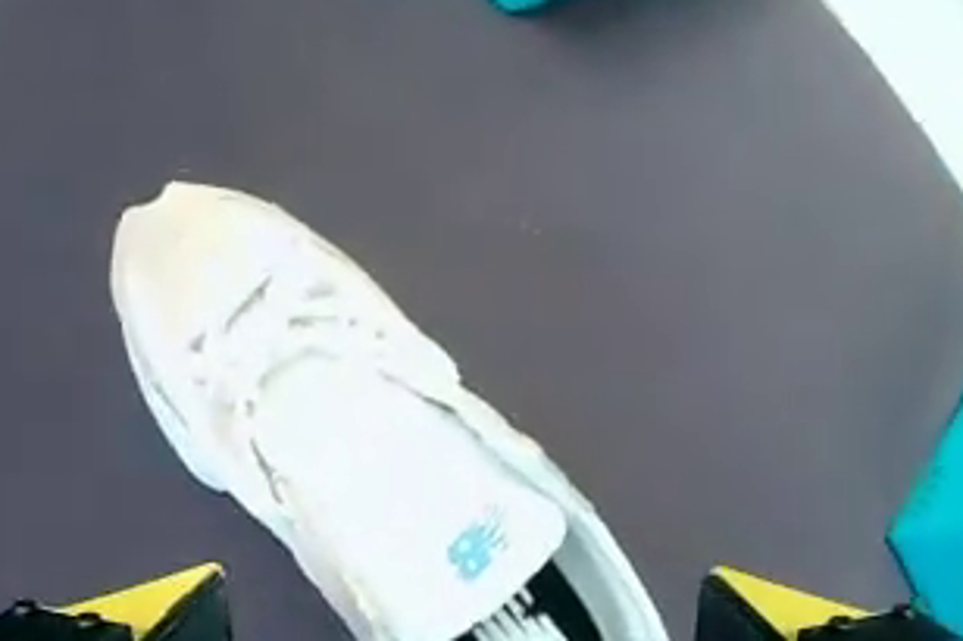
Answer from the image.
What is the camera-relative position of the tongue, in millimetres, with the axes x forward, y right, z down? (185, -8, 56)
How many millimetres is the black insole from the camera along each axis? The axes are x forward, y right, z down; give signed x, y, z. (222, 25, 104)
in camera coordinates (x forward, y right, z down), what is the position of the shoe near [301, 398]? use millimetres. (196, -51, 18)
